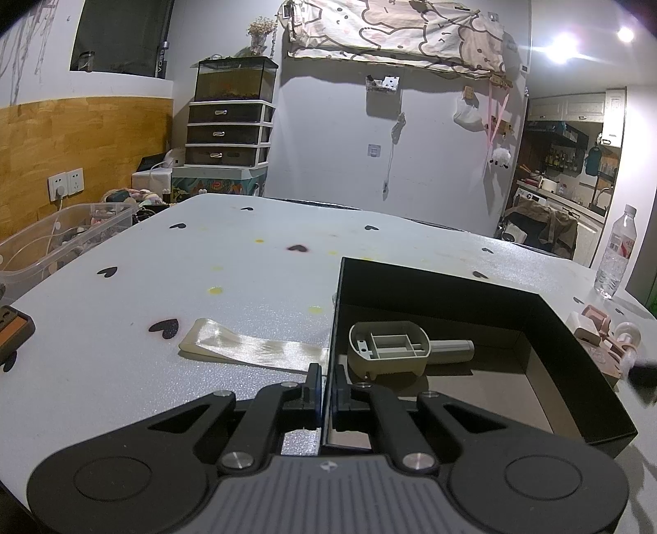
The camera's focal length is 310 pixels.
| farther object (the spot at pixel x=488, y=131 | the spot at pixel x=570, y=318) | the spot at pixel x=488, y=131 |
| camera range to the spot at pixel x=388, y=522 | 3.8 centimeters |
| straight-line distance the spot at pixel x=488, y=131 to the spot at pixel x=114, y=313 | 145.4 centimeters |
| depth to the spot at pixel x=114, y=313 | 24.7 centimeters |
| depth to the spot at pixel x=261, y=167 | 119.5 centimeters |
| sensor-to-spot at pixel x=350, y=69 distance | 103.3 centimeters |
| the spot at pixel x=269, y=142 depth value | 120.4 centimeters |
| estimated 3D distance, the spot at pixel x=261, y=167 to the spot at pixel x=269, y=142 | 13.0 centimeters |
